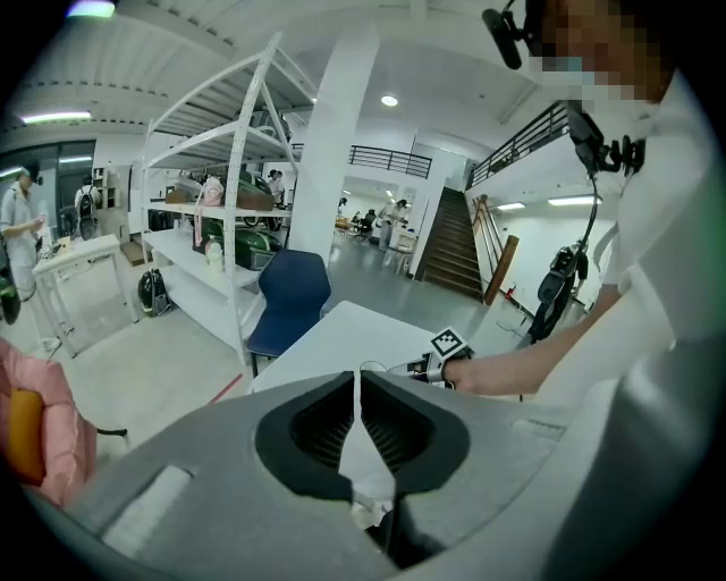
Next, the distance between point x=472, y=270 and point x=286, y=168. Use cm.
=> 641.1
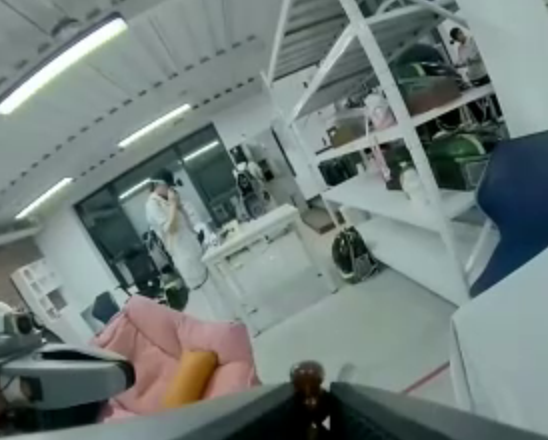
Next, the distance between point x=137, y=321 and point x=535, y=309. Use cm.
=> 167.5
